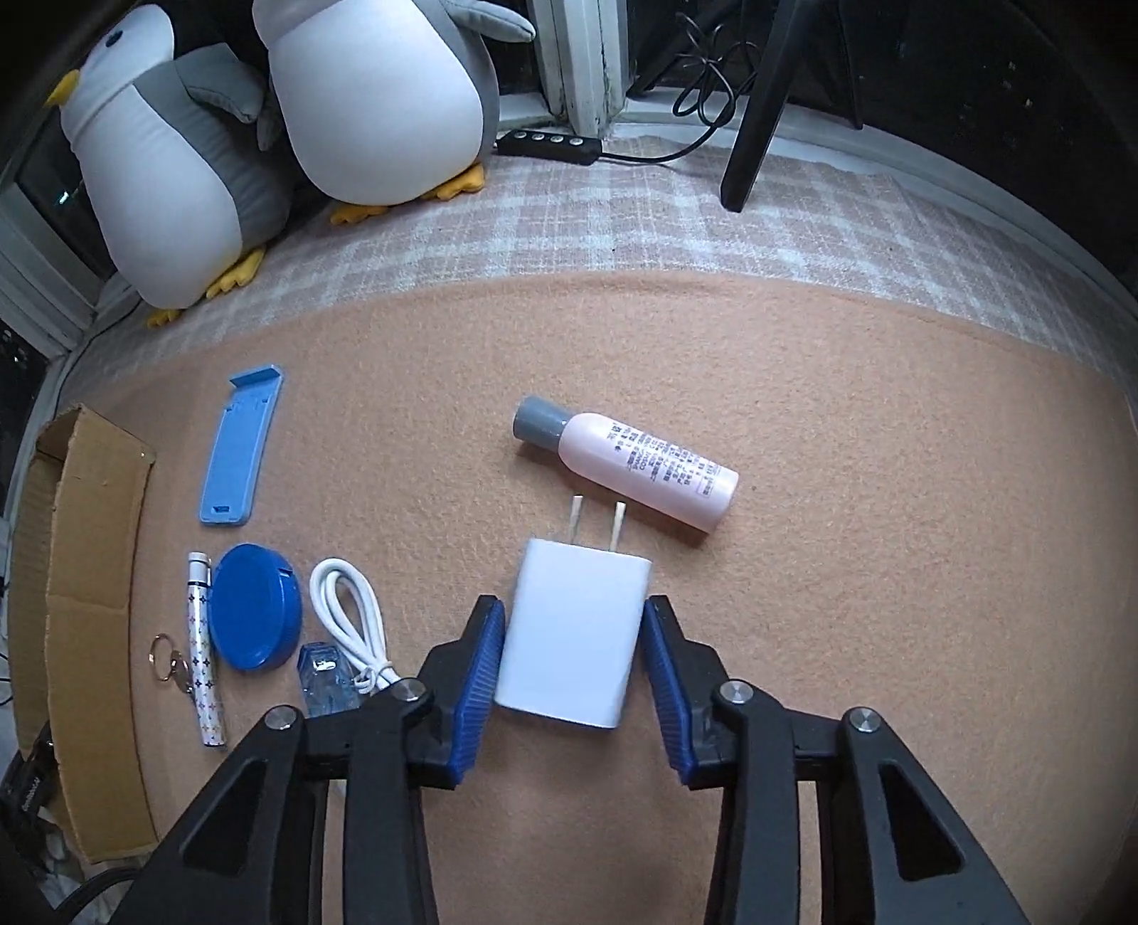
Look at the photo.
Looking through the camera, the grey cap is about 0.134 m away.
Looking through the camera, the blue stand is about 0.160 m away.
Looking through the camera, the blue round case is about 0.127 m away.
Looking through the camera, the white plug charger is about 0.107 m away.
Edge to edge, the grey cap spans 0.017 m.
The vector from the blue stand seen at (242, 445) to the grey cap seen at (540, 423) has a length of 0.144 m.
